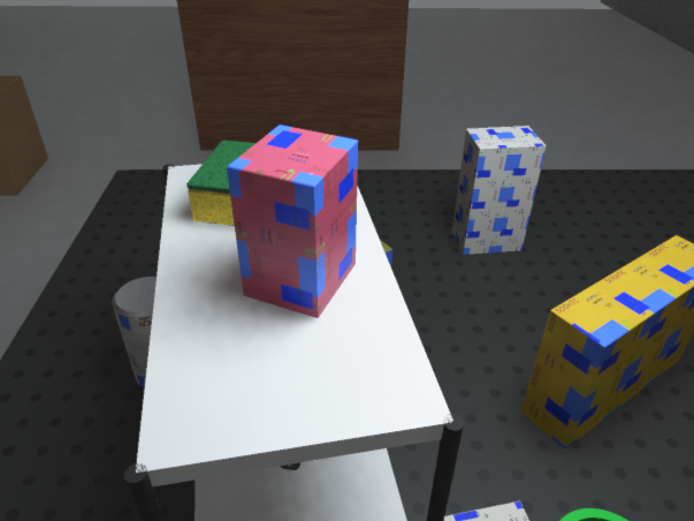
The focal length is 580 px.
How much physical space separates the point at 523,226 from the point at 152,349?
2.023 feet

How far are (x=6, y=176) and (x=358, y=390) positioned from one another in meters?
2.305

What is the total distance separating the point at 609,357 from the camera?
1.776 ft

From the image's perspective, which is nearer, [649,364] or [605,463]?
[605,463]

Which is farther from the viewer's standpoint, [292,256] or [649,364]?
[649,364]

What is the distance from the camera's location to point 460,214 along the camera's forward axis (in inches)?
34.65

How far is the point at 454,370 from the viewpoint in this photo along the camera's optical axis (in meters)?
0.698

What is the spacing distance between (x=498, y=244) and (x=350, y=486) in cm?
46.2

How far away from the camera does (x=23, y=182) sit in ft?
7.619

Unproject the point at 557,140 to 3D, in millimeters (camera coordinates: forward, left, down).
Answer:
(2720, -987, -564)

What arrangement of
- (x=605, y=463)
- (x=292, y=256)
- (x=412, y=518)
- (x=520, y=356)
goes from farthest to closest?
(x=520, y=356)
(x=605, y=463)
(x=412, y=518)
(x=292, y=256)

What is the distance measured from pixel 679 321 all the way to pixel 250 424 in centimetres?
49.5

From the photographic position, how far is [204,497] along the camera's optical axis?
1.801ft

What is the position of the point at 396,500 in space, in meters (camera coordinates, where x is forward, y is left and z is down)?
(0.547, -0.047, 0.226)

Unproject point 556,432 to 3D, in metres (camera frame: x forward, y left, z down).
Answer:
(0.612, -0.221, 0.182)

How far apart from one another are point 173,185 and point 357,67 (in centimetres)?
194.5

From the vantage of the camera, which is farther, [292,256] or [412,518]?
[412,518]

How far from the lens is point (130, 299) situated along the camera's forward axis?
61.3cm

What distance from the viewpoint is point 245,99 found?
2.463m

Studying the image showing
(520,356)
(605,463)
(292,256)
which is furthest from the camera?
(520,356)

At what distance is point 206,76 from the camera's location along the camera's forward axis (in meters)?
2.400

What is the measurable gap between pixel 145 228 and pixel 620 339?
71.1cm

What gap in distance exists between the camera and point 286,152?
40.2 centimetres
